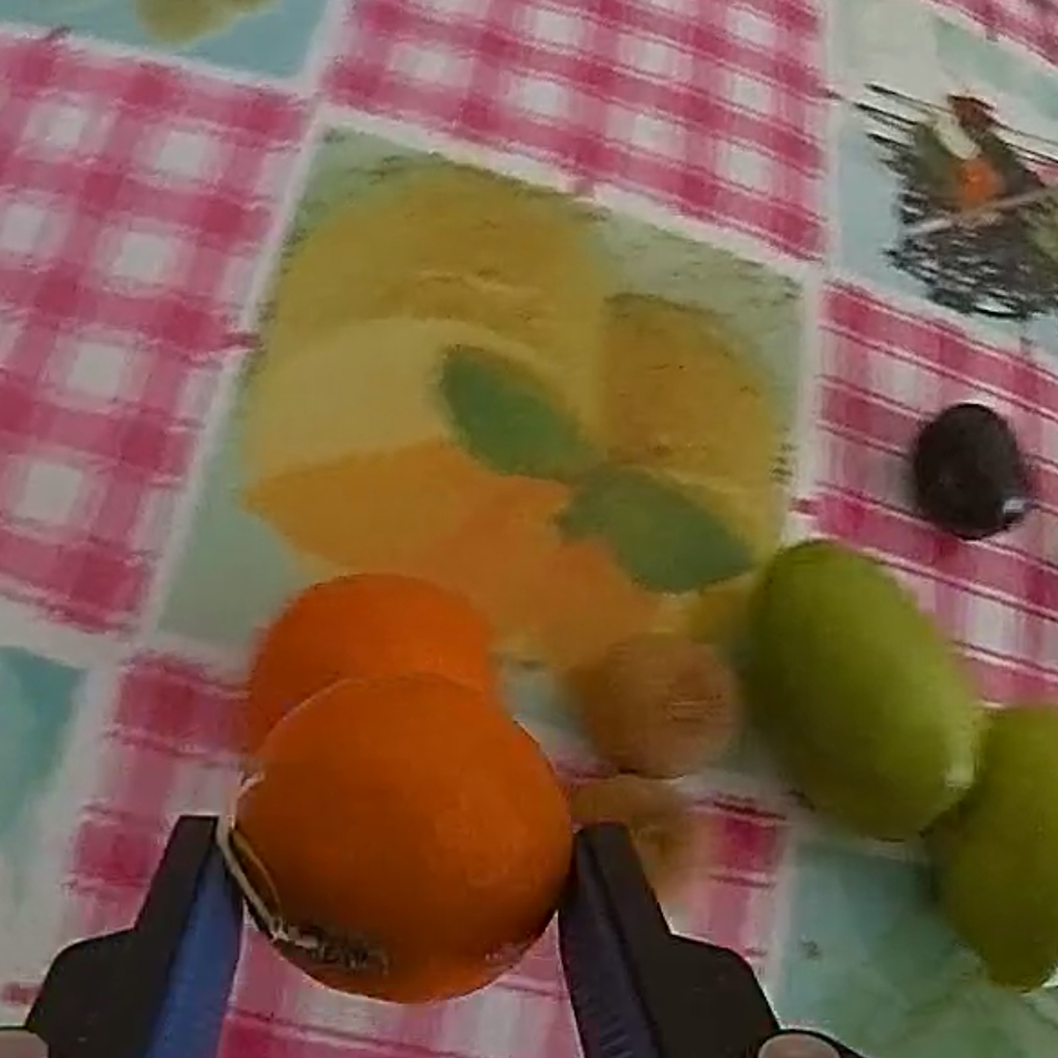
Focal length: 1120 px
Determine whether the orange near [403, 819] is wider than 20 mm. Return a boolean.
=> true
